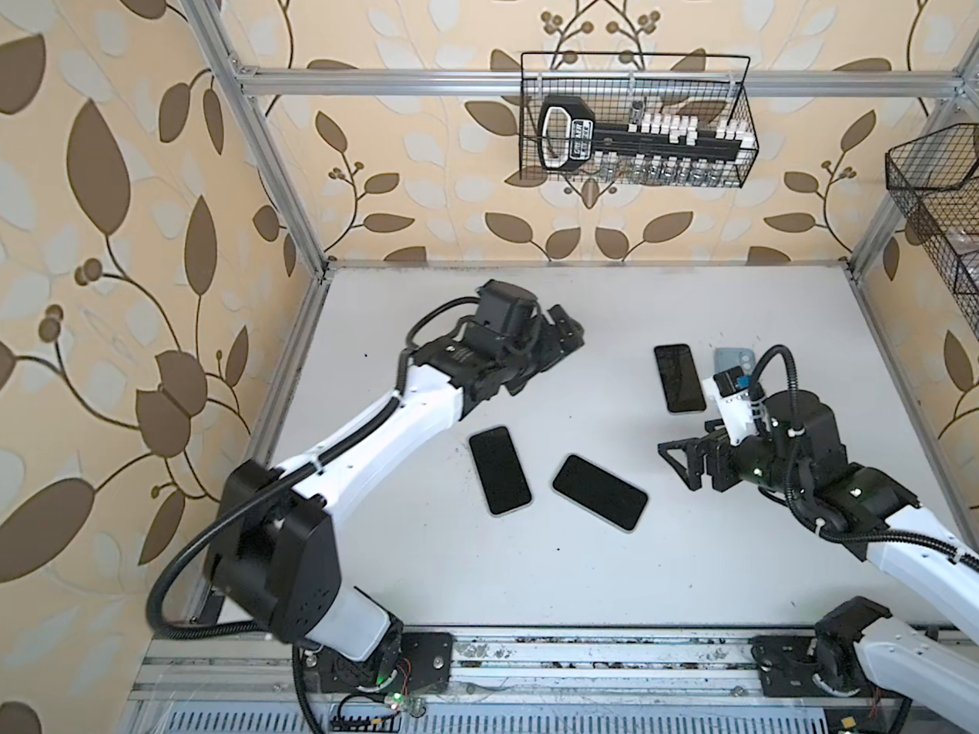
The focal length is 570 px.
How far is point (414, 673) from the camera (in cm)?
74.1
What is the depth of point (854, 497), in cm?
56.9
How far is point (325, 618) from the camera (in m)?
0.48
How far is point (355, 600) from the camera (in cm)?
57.8
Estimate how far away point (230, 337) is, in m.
0.97
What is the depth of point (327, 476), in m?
0.46
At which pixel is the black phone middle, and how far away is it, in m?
(583, 480), 0.923 m
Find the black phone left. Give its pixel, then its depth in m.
(504, 477), 0.917 m
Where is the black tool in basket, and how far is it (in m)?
(570, 139), 0.853 m
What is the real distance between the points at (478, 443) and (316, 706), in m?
0.41
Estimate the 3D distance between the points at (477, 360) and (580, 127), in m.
0.42
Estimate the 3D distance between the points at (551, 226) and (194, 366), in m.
0.69
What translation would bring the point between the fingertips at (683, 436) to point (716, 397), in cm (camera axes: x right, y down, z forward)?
2.2, -6.6, -8.5
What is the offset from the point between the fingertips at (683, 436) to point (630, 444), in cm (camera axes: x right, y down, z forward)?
-5.8, 3.8, 12.7
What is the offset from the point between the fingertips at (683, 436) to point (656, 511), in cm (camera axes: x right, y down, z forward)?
-2.2, 13.6, 8.9
